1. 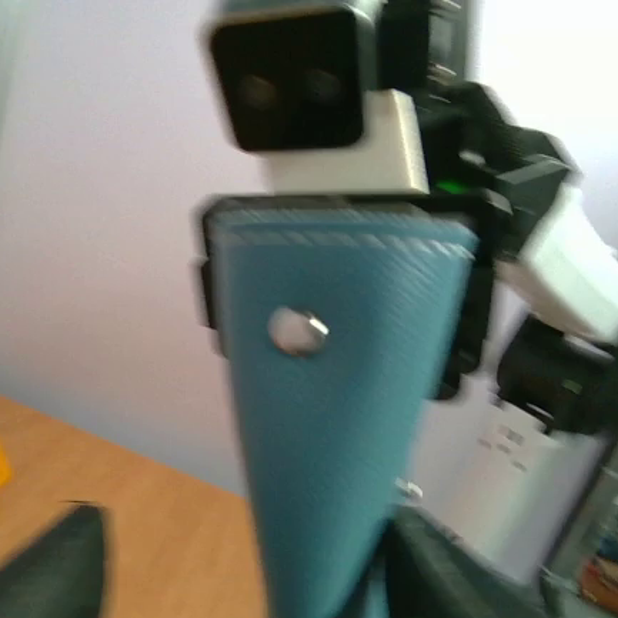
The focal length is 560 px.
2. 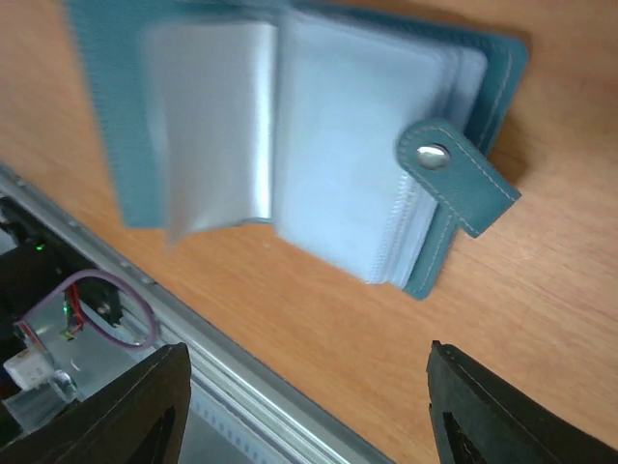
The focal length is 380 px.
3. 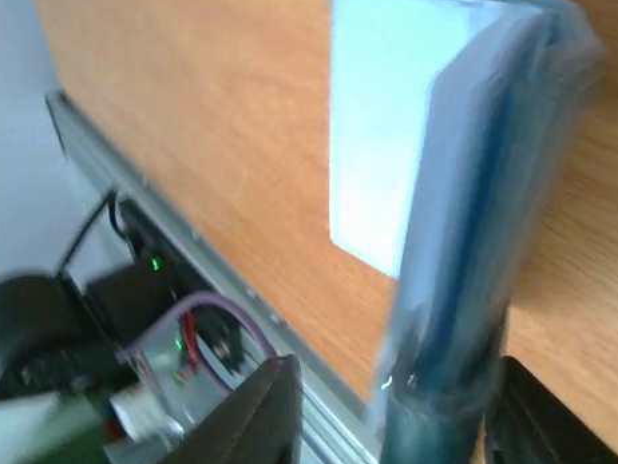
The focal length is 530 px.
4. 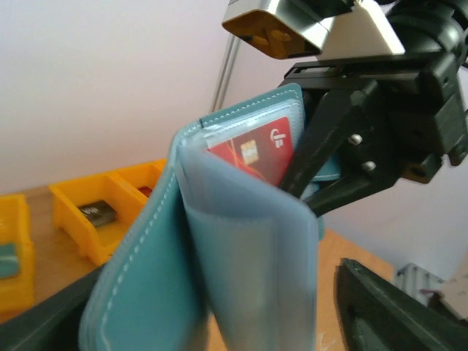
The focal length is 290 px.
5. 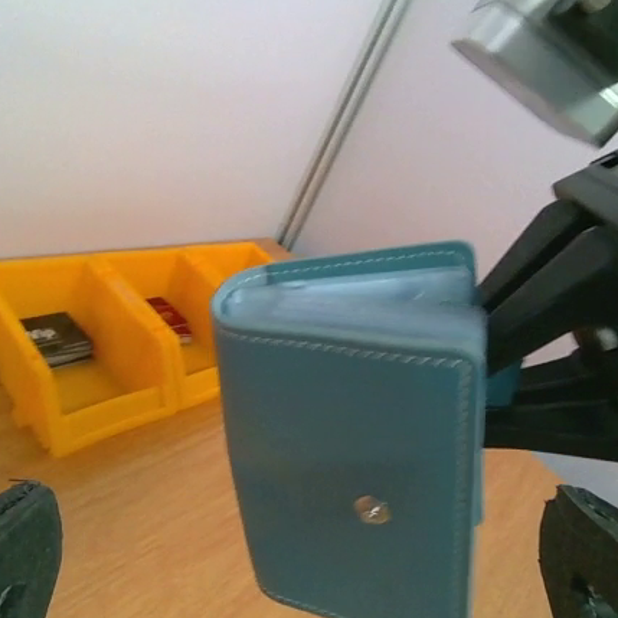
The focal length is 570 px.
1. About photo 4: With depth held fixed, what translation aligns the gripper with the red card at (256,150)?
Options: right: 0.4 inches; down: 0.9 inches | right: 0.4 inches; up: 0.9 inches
right: 0.4 inches; up: 0.9 inches
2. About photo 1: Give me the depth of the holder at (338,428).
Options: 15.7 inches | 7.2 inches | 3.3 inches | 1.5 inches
3.3 inches
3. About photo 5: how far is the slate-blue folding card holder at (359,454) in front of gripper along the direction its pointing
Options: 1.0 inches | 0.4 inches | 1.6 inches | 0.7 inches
1.6 inches
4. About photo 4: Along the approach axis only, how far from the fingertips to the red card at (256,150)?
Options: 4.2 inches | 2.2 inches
2.2 inches
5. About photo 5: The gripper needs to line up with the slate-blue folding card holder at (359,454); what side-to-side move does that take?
right: 0.6 inches
